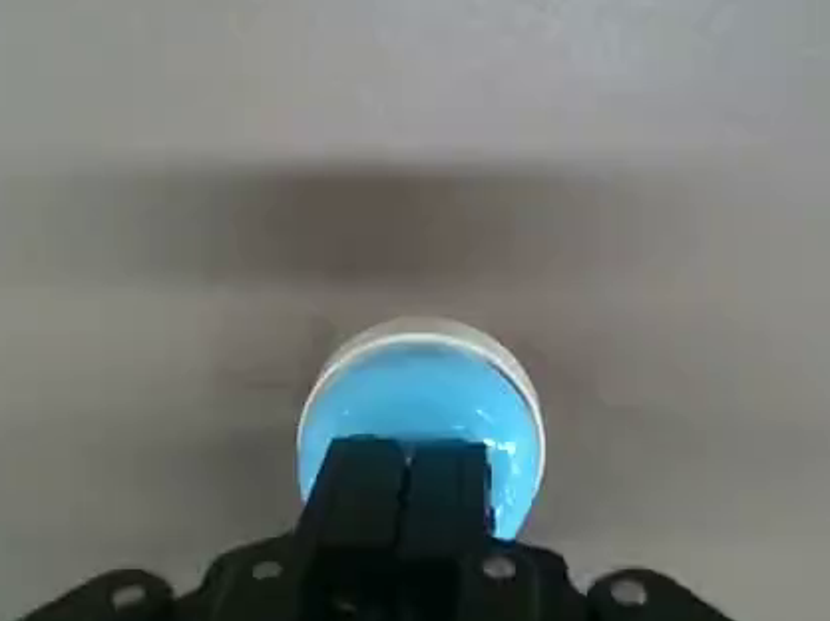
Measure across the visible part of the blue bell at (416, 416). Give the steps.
Real size ≈ 5.8 cm
Edges: (310, 396), (544, 442)
Size in the image = √((544 − 310)² + (442 − 396)²) = 238 px
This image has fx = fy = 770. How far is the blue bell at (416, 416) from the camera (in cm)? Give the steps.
Distance from the camera = focal length × real size ÷ size in the image = 770 × 5.8 ÷ 238 = 18.8 cm
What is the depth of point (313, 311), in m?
0.196
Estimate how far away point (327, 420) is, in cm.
17.6
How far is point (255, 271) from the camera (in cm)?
19.4
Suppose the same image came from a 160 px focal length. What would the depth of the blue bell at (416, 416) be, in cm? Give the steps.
Distance from the camera = focal length × real size ÷ size in the image = 160 × 5.8 ÷ 238 = 3.9 cm
